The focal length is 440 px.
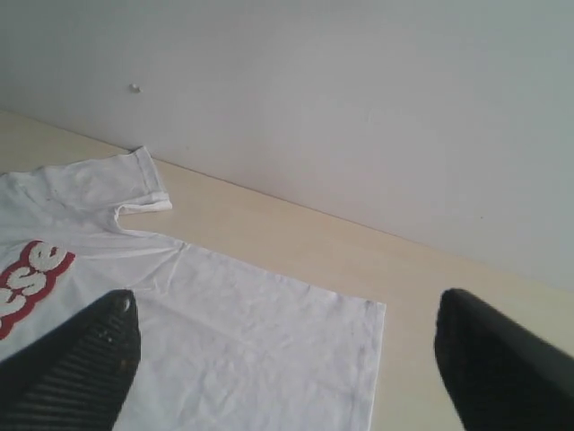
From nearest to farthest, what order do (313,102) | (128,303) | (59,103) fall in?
(128,303)
(313,102)
(59,103)

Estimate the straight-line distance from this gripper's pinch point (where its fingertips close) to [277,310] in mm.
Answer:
455

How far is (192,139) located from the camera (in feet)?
2.377

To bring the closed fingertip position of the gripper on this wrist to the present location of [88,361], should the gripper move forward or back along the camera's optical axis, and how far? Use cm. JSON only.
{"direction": "back", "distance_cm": 2.9}

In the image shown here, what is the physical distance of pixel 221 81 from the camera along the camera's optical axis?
24.45 inches

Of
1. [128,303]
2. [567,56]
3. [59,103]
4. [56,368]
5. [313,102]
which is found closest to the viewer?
[56,368]

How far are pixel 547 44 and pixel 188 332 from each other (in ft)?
1.606

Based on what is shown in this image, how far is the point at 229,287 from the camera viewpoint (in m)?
0.581

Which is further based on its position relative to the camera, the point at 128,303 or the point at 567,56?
the point at 567,56

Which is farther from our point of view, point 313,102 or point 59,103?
point 59,103

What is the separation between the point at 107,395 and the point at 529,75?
49.4cm

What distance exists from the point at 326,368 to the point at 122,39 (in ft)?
1.721

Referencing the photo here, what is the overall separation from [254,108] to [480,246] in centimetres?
38.2

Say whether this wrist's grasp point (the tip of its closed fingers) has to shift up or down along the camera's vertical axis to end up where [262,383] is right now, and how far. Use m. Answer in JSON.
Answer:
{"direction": "down", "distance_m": 0.169}

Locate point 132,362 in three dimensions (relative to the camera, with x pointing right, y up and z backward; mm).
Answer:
(-39, -42, -114)

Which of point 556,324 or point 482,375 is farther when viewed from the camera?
point 556,324

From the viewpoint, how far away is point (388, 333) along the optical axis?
0.555 m

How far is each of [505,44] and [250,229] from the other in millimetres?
407

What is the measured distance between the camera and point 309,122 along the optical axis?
0.609 m

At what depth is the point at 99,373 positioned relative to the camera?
9.6 cm

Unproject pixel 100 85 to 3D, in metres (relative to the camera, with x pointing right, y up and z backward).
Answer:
(-0.300, 0.183, -0.722)

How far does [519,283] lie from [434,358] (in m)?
0.208

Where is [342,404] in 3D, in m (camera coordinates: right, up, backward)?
(0.061, -0.221, -0.479)

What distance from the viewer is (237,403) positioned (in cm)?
46.8

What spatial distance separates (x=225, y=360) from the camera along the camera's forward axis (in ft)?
1.649

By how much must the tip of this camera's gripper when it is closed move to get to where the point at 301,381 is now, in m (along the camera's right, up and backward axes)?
(0.016, -0.169, -0.374)

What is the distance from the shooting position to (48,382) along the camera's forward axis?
0.077m
